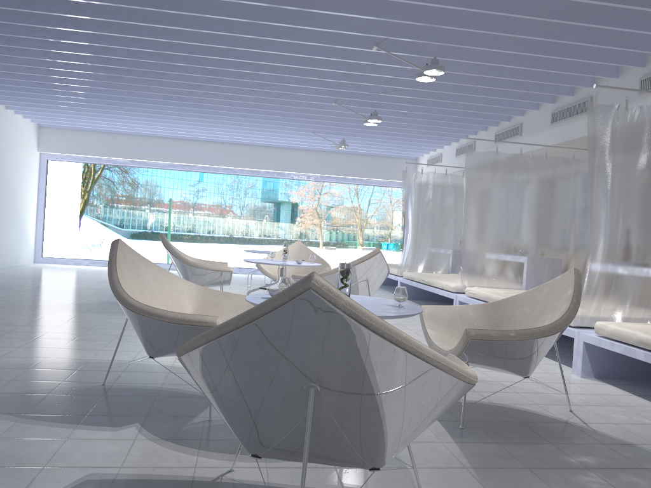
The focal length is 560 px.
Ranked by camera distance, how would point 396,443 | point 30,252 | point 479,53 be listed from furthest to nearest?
point 30,252 > point 479,53 > point 396,443

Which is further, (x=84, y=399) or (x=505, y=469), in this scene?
(x=84, y=399)

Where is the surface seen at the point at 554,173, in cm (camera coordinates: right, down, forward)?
(249, -77, 615)

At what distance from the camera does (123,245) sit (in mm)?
2891

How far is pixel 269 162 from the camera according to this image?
10.7 metres

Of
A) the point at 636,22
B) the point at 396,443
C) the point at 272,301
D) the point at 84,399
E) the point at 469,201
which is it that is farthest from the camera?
the point at 469,201

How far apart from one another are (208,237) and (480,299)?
313 inches

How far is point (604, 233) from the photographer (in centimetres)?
382

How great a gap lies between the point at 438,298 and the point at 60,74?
18.7ft

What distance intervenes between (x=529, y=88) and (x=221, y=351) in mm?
5320

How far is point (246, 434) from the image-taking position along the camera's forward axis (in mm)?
1542

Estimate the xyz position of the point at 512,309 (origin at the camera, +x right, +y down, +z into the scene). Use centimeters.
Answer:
(106, 37, 320)

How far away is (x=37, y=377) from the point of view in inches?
116

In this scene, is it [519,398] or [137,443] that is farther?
[519,398]

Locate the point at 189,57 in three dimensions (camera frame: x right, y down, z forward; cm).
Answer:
(-136, -186, 562)

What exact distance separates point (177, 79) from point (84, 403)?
4.53 m

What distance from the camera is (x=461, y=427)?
258 cm

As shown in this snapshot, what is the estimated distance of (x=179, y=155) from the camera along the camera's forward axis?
10.4 m

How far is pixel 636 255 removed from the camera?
387cm

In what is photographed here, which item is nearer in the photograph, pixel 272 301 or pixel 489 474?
pixel 272 301

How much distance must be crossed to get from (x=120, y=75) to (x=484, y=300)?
4551 mm

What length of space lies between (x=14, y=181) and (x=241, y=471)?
8.78m

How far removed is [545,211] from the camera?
20.1ft
